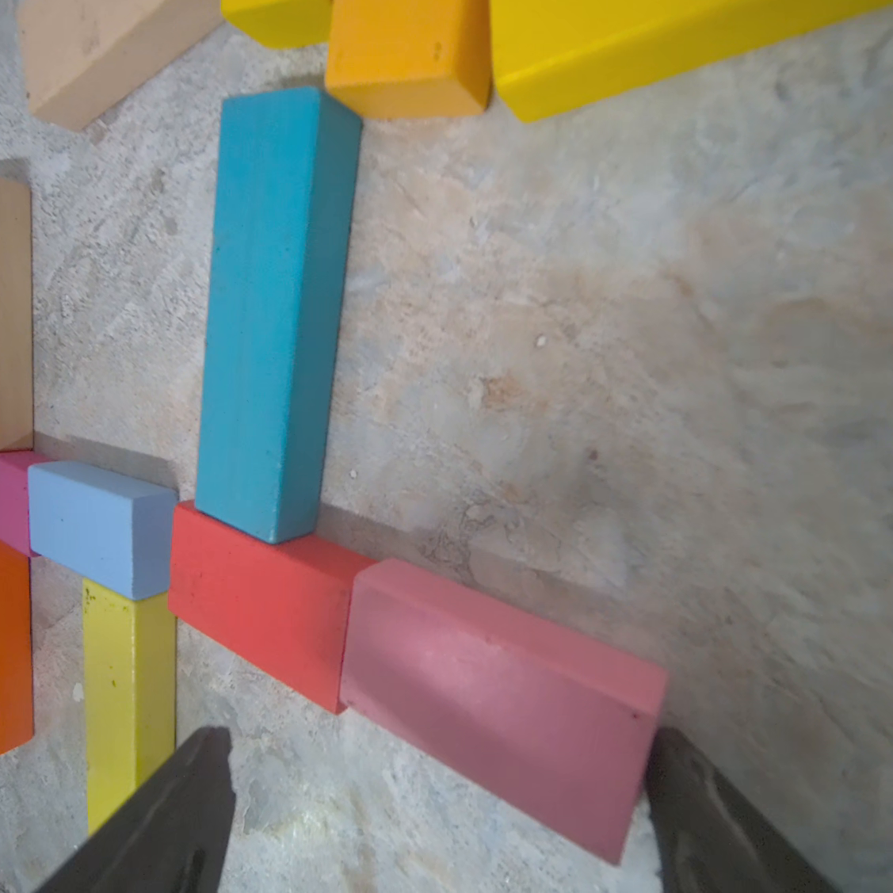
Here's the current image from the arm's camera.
the red block at <264, 601> L-R distance from jaws = left: 4.0 cm
L/R of the teal block at <276, 311> w.r.t. gripper = left
required TCP move to reach the pink block at <497, 707> = right: 1.1 cm; up: 0.5 cm; forward: 0.4 cm
